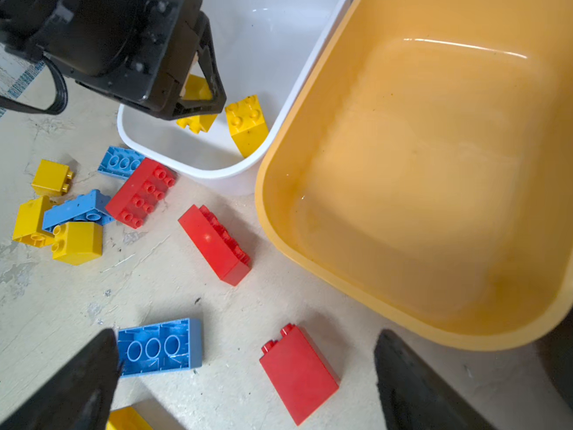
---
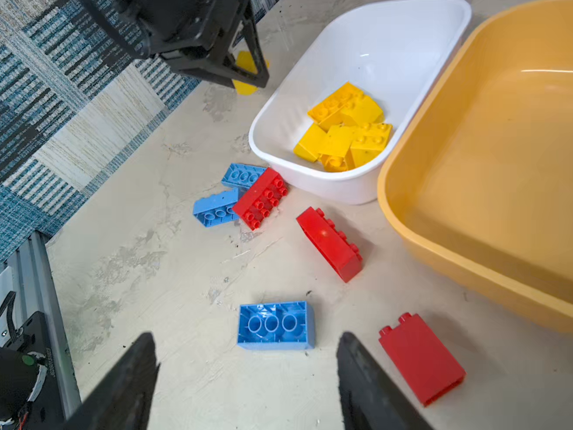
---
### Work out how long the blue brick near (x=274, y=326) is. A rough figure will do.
~3 inches

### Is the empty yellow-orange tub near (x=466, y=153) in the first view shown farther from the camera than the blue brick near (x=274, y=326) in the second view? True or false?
False

